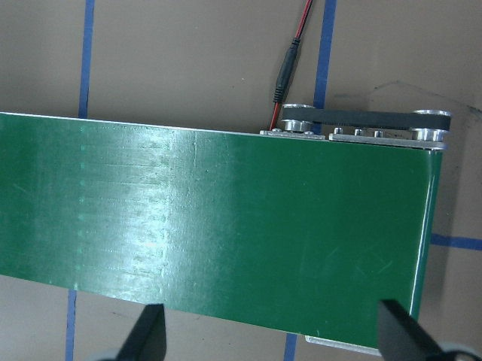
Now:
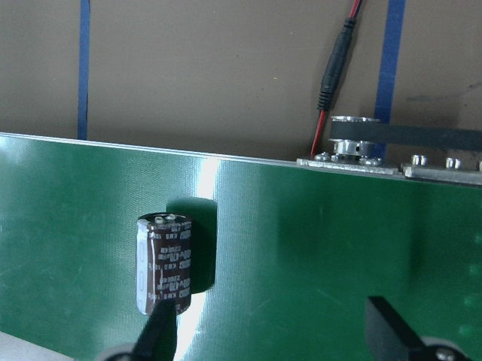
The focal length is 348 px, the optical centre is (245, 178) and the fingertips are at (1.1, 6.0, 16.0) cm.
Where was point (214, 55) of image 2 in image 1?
[195, 60]
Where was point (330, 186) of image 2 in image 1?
[282, 148]
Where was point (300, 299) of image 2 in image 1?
[258, 241]
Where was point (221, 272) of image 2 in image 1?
[194, 220]
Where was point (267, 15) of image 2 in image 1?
[237, 32]
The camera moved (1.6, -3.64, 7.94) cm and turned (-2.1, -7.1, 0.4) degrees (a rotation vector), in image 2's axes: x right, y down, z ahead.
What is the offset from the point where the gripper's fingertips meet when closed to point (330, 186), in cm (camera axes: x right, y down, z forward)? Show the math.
In image 1: (282, 148)
Lens distortion: small
Corrected for the turn = (282, 148) rotated by (2.1, 7.1, -0.4) degrees = (326, 134)
Shift in y = 134 - 186 = -52 px
Pixels from centre = 134 - 178 = -44 px
Depth = (focal length * move down - pixels from centre * move ahead) / shift = (348 * (-3.64) - (-44) * 7.94) / (-52) = (-1266.72 - (-349.36)) / (-52) = -917.36 / (-52) = 17.6 cm
Right of the camera = (x - centre x) * depth / focal length = (330 - 245) * 17.6 / 348 = 4.3 cm
Down from the camera = (y - centre y) * depth / focal length = (186 - 178) * 17.6 / 348 = 0.4 cm
Offset = (right, down, depth) - fingertips = (4.3, 0.4, 17.6) - (1.1, 6.0, 16.0) = (3.2, -5.6, 1.6) cm
Between the fingers? no
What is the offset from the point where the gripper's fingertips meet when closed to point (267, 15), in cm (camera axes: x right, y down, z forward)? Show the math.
In image 1: (237, 32)
Lens distortion: small
Corrected for the turn = (237, 32) rotated by (2.1, 7.1, -0.4) degrees = (279, 16)
Shift in x = 279 - 267 = 12 px
Pixels from centre = 279 - 245 = 34 px
Depth = (focal length * move right - pixels from centre * move ahead) / shift = (348 * 1.6 - 34 * 7.94) / 12 = (556.8 - 269.96) / 12 = 286.84 / 12 = 23.9 cm
Right of the camera = (x - centre x) * depth / focal length = (267 - 245) * 23.9 / 348 = 1.5 cm
Down from the camera = (y - centre y) * depth / focal length = (15 - 178) * 23.9 / 348 = -11.2 cm
Offset = (right, down, depth) - fingertips = (1.5, -11.2, 23.9) - (1.1, 6.0, 16.0) = (0.4, -17.2, 7.9) cm
Between the fingers? no
